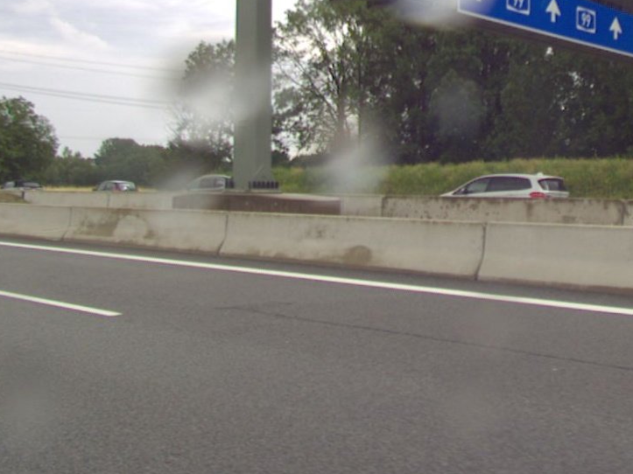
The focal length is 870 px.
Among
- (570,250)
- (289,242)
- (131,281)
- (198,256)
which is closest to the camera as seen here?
(570,250)

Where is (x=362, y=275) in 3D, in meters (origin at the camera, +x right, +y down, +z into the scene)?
(0.72, 0.57, 13.27)

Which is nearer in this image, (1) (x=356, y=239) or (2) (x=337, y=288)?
(2) (x=337, y=288)

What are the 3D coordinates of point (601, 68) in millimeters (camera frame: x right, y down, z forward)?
(25659, -14672, 75688)

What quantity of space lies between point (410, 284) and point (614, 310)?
3388mm

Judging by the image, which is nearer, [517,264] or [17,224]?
[517,264]

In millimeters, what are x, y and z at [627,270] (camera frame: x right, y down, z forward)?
(3812, 416, 10430)

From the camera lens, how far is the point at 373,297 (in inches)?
430

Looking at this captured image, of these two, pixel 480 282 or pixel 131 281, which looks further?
pixel 131 281

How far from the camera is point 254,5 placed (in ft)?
62.0

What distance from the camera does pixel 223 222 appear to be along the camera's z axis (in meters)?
16.6

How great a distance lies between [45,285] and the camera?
1297 centimetres

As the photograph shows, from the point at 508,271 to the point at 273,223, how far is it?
5.16 meters

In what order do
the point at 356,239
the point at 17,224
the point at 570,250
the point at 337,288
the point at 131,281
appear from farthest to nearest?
the point at 17,224, the point at 356,239, the point at 131,281, the point at 337,288, the point at 570,250

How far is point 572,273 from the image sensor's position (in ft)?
36.0

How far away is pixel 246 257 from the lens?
1583cm

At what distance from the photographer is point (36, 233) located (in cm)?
2192

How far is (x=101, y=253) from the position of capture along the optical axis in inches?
713

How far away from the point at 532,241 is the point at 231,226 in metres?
6.65

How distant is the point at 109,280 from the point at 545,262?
6370 millimetres

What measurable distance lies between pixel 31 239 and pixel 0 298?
35.1 ft

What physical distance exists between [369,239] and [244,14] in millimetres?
7489

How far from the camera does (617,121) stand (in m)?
75.6
